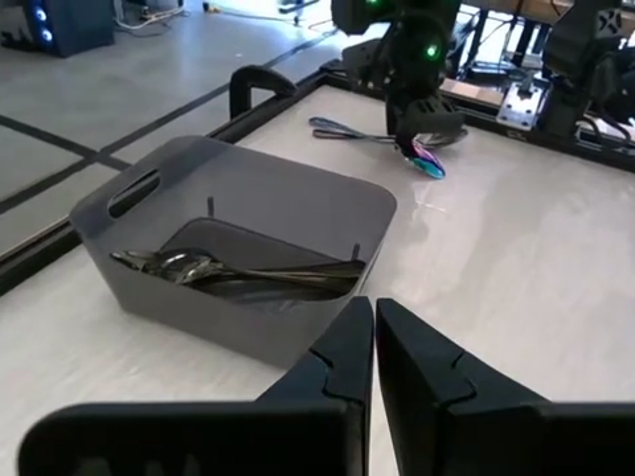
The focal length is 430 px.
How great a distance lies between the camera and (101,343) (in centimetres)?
30.4

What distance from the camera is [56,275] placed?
1.145 ft

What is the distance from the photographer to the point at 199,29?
341.6cm

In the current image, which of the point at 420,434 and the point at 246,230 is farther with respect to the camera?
the point at 246,230

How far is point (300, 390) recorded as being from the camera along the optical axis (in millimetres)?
61

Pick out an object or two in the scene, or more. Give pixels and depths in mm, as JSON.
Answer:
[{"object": "grey bin", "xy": [237, 198], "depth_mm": 387}]

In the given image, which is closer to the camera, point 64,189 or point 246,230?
point 246,230

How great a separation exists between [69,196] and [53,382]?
167.4cm

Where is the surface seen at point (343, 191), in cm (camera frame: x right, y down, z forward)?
(2.1, -3.8, 34.4)

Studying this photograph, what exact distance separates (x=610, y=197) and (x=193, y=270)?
498 mm

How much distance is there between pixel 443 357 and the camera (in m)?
0.071

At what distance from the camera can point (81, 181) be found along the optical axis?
1796 mm

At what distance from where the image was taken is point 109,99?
2355mm

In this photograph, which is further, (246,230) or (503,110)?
(503,110)

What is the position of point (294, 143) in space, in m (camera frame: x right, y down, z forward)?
(-0.029, -0.121, 0.552)

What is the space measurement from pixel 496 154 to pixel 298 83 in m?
0.308

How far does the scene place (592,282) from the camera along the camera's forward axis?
1.288ft

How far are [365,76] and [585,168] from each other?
340 millimetres
